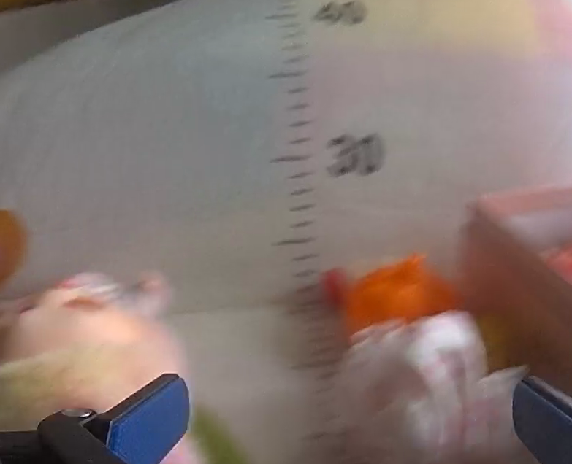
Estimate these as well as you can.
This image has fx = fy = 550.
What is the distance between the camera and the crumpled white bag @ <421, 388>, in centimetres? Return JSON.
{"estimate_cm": 17.8}
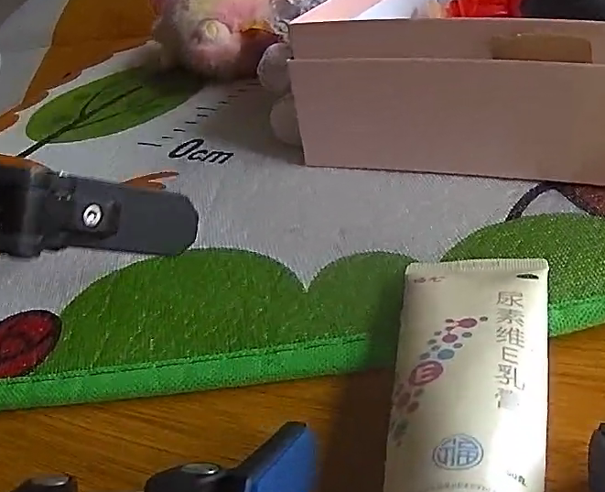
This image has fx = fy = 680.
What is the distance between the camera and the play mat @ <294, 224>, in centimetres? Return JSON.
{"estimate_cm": 27.2}
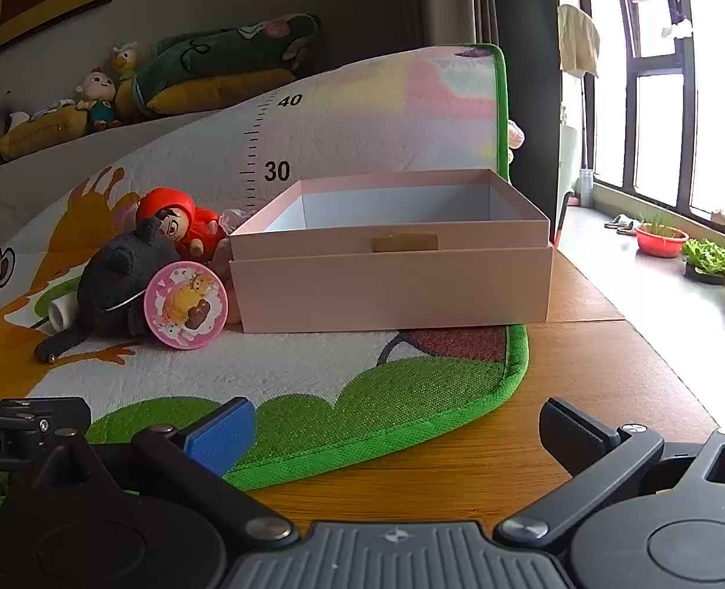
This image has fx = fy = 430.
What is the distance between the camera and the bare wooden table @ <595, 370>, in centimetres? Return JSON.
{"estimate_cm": 21.7}
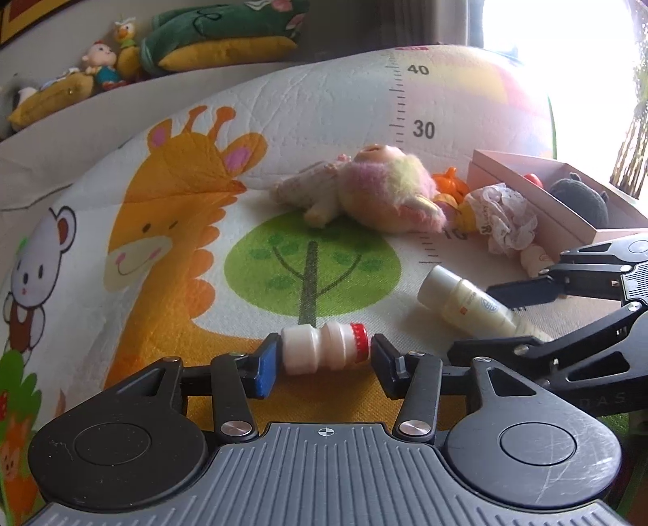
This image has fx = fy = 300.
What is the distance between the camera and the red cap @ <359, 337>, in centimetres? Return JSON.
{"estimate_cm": 14.0}
